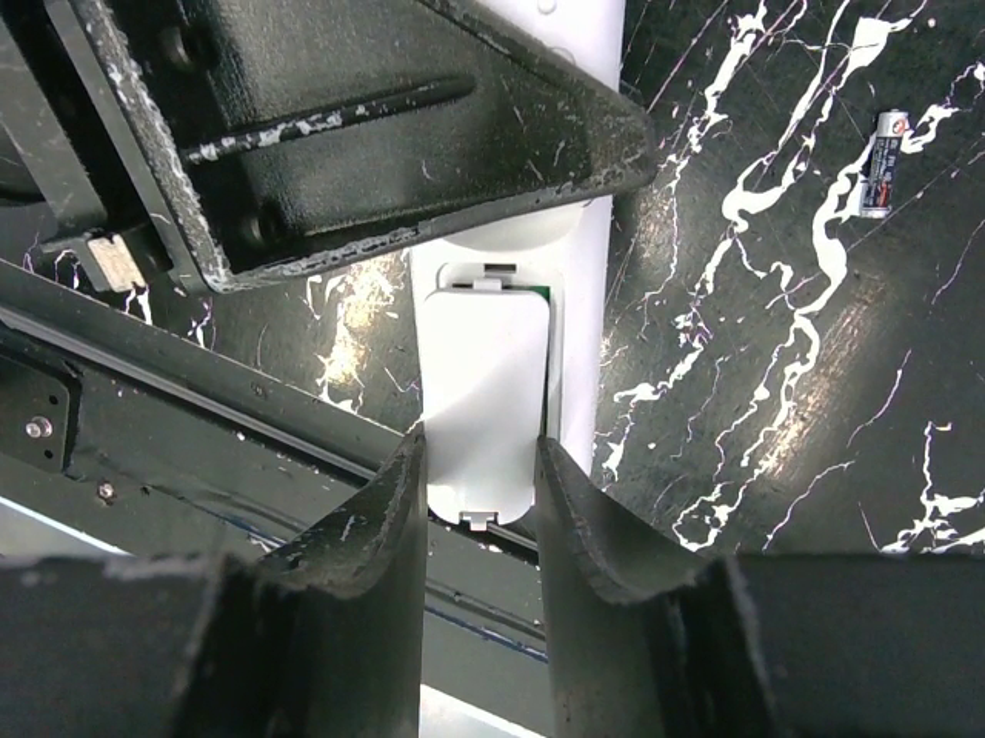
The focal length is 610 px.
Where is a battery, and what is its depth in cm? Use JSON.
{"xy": [890, 126], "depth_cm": 24.3}
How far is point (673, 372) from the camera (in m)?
0.301
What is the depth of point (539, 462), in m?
0.130
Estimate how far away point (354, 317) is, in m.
0.320
